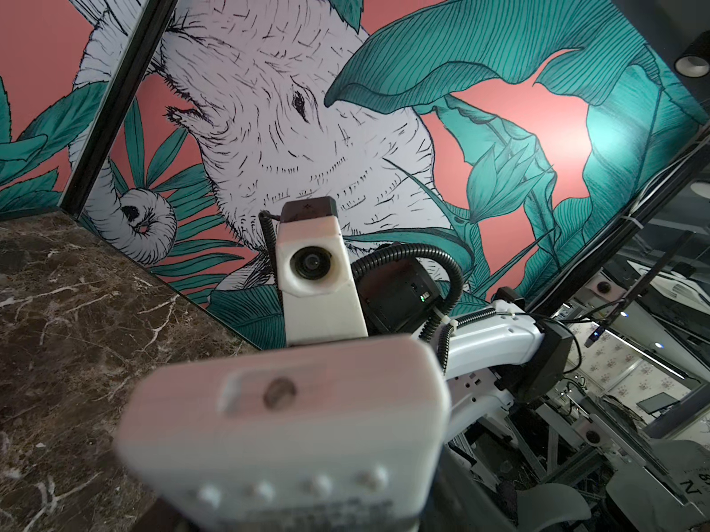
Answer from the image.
> How far does the camera sit from the spot at (431, 232), in m? Digits only.
0.708
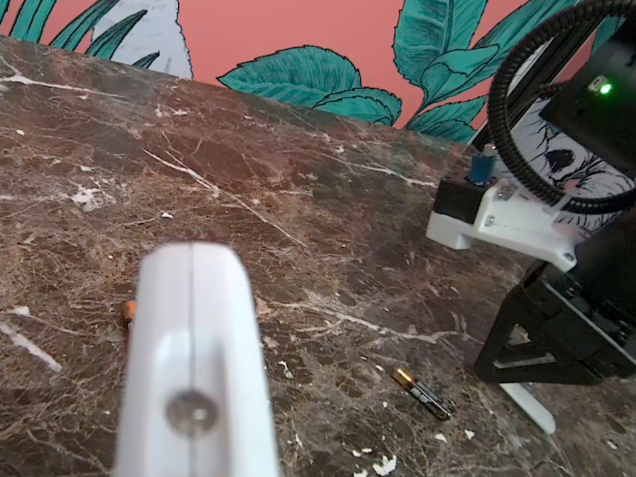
> How far does the camera sit from the spot at (48, 127), in m? Digits only.
0.341
